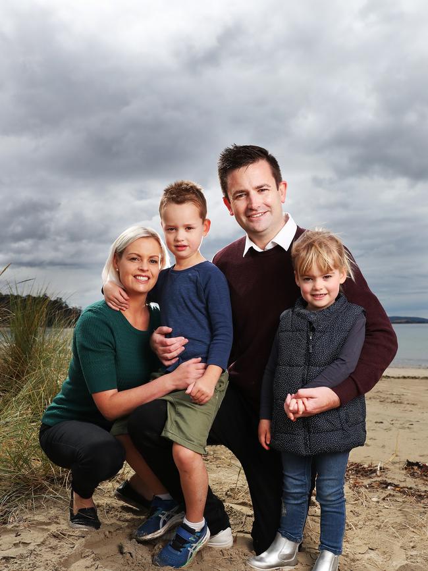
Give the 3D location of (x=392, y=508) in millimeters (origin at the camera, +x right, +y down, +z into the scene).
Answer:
(1260, 1574, 3834)

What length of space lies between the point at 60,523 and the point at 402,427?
419 cm

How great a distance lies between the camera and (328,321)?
2760 mm

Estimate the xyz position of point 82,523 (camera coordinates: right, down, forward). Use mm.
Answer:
(-752, 1360, 3102)

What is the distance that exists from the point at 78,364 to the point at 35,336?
2950 millimetres

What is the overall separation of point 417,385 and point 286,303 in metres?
7.81

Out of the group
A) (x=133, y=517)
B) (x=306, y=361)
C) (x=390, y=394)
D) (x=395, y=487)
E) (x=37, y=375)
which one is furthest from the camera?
(x=390, y=394)

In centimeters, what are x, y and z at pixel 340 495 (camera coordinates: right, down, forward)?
(64, 106, 274)

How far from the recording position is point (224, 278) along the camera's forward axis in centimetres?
292

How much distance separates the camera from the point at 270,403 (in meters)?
2.90

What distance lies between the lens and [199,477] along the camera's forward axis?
267 cm

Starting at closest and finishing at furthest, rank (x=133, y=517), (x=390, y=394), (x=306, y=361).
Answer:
(x=306, y=361) < (x=133, y=517) < (x=390, y=394)

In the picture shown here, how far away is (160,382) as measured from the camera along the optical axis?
276cm

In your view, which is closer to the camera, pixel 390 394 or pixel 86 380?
pixel 86 380

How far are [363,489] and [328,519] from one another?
1.62 metres

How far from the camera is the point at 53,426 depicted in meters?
3.09

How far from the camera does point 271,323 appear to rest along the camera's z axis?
302cm

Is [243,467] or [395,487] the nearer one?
[243,467]

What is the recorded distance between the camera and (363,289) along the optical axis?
295 cm

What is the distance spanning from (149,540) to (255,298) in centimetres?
143

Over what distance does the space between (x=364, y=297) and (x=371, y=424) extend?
3.84 metres

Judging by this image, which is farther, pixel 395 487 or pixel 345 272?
pixel 395 487

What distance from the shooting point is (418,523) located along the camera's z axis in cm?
358
